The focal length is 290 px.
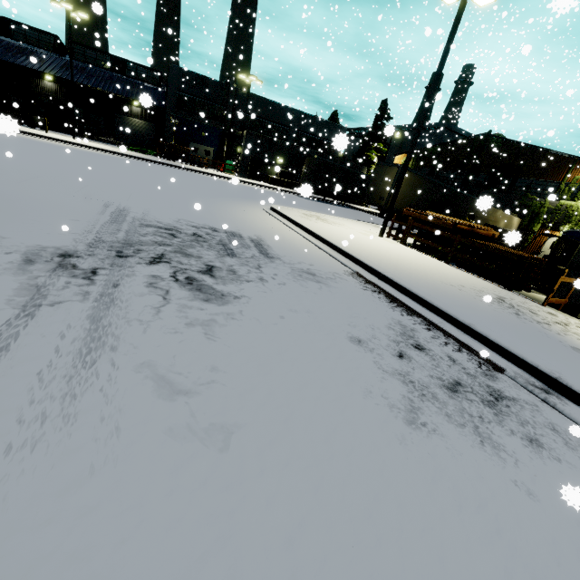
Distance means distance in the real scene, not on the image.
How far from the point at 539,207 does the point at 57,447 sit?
3297 cm

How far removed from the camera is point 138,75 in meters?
40.8

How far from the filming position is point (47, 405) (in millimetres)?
2289

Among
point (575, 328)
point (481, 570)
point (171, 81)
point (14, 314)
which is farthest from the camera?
point (171, 81)

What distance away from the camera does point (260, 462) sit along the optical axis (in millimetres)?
2279

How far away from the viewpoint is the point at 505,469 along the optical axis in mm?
2787

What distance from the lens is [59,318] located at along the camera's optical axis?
3285 millimetres

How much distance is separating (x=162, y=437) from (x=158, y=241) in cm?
529

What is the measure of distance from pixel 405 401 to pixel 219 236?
6.63 meters

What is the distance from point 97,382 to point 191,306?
176cm

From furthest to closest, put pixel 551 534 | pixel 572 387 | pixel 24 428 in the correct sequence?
1. pixel 572 387
2. pixel 551 534
3. pixel 24 428

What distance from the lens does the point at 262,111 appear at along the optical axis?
128 ft

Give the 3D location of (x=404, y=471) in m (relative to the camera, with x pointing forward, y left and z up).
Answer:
(2.50, -0.99, -1.57)

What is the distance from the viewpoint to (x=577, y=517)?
2.49m

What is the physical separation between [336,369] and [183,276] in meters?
3.14

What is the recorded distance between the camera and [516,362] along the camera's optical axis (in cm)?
480

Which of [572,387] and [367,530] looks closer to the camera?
[367,530]

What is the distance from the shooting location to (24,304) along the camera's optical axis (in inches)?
133

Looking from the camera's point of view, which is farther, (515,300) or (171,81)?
(171,81)

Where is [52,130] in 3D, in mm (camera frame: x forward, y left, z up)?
(33500, 27480, 18477)

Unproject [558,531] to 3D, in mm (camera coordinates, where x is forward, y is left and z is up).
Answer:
(2332, -2161, -1942)

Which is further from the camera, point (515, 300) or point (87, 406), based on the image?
point (515, 300)

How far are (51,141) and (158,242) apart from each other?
24.5 metres
